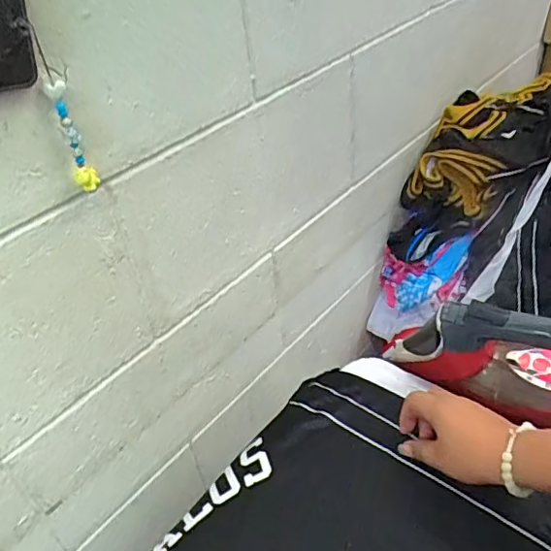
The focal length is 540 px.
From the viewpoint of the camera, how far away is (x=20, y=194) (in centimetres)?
44.4

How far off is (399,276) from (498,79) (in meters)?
0.548

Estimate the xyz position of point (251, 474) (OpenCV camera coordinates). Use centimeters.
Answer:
(-2.4, 20.0, 54.2)

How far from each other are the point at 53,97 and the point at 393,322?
828mm

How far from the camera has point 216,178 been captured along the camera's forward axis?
2.015ft

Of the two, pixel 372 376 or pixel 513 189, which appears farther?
pixel 513 189

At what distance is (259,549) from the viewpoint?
48.6 cm

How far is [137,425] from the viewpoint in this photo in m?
0.665

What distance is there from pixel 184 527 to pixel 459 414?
0.910 ft

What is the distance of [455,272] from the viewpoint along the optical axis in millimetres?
961

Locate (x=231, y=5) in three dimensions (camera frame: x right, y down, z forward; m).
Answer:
(-0.044, -0.270, 0.541)

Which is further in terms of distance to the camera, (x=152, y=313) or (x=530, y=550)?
(x=152, y=313)

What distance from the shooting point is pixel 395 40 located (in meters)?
0.827

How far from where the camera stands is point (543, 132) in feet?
2.891

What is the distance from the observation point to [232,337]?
74.8 centimetres

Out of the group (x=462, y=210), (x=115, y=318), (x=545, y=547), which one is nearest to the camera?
(x=545, y=547)

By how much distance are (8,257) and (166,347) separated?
241 millimetres

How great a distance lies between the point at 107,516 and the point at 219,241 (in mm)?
368

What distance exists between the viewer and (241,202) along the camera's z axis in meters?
0.665

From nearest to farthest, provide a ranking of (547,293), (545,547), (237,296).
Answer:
1. (545,547)
2. (237,296)
3. (547,293)

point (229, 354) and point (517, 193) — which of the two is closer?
point (229, 354)

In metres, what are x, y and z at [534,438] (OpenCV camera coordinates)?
(0.205, 0.129, 0.428)

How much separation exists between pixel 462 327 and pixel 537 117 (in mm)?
516
